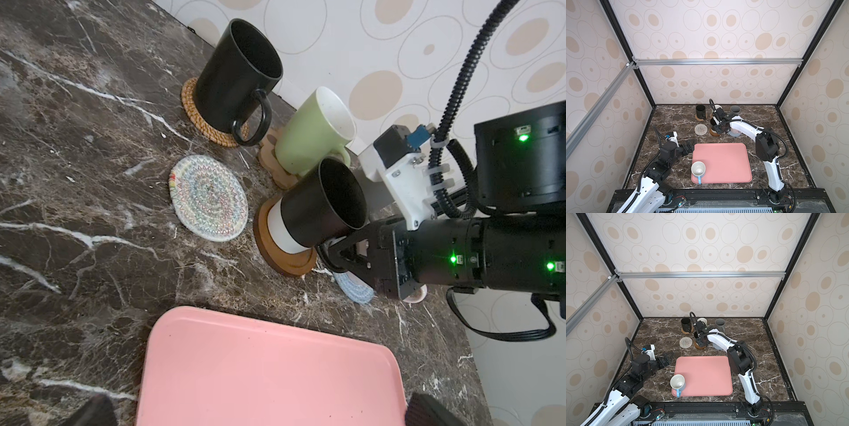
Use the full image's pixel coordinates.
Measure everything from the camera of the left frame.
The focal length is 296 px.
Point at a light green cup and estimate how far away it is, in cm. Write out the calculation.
Location: (309, 134)
Edges: (292, 117), (350, 164)
Span in pixels = √((350 - 292)² + (164 - 117)²) = 75 px
Real span ≈ 10.5 cm
Depth = focal length × real span / span in pixels = 296 × 10.5 / 75 = 41.4 cm
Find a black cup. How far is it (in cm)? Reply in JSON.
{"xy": [322, 204], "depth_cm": 31.6}
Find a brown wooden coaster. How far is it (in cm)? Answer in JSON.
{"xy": [287, 262], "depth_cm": 39.0}
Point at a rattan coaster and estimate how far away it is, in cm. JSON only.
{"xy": [195, 113], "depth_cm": 39.2}
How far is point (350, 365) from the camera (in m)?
0.40
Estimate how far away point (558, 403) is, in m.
0.59
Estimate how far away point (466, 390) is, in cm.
58.6
